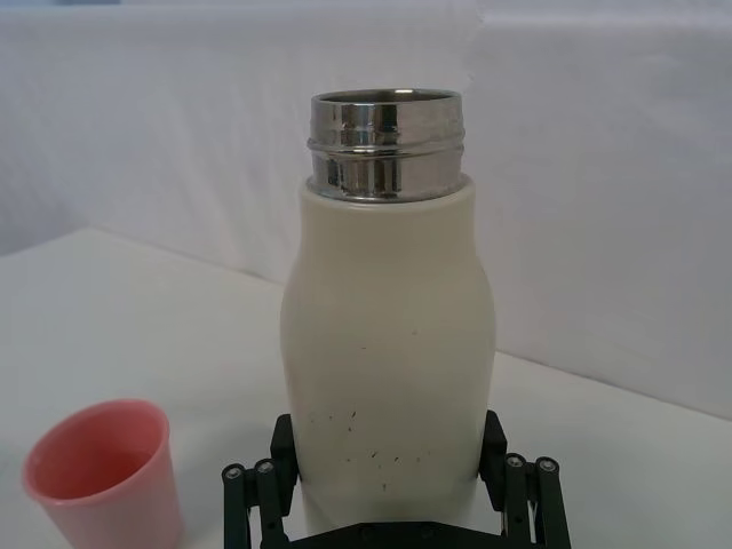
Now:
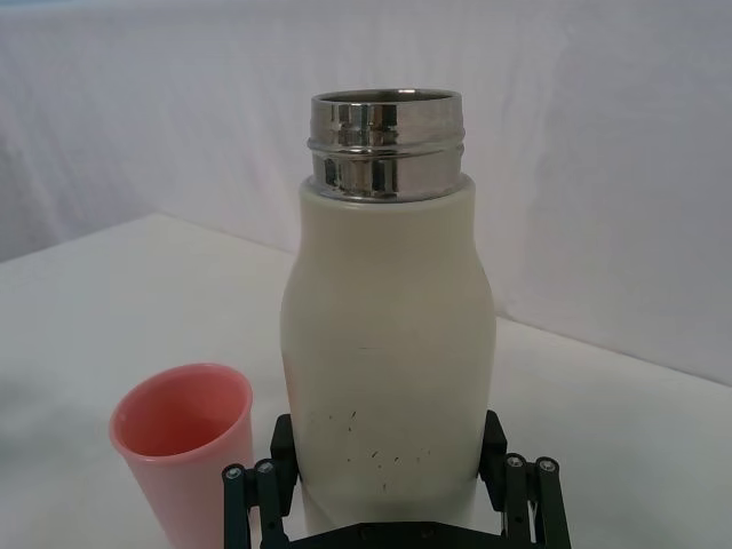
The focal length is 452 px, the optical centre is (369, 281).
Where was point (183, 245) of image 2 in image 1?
[110, 263]
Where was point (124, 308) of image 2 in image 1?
[45, 333]
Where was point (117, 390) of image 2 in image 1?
[37, 423]
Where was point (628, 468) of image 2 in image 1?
hidden
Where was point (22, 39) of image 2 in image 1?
out of view
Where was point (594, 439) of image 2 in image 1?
hidden
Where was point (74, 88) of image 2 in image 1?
out of view
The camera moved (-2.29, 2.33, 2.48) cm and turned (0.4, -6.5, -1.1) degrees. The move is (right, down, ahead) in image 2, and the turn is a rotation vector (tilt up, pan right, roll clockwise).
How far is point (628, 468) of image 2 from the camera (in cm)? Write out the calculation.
Match in image 1: hidden, so can't triangulate
Depth ≈ 28.0 cm
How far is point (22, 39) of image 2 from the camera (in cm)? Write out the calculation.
Match in image 1: out of view, so can't triangulate
Depth ≈ 72.9 cm
